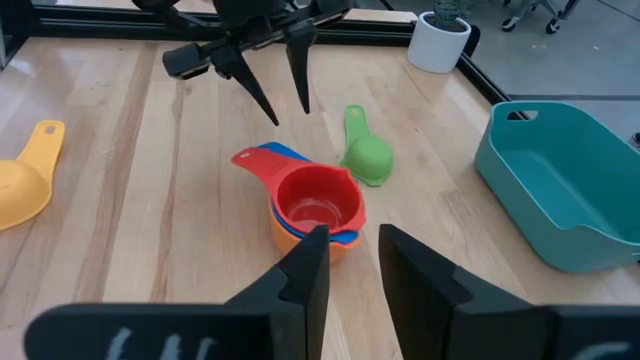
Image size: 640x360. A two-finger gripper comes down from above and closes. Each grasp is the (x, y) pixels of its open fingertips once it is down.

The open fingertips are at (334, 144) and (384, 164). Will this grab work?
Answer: No

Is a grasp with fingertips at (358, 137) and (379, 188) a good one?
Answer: Yes

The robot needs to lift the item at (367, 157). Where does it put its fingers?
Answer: [[337, 151], [399, 171]]

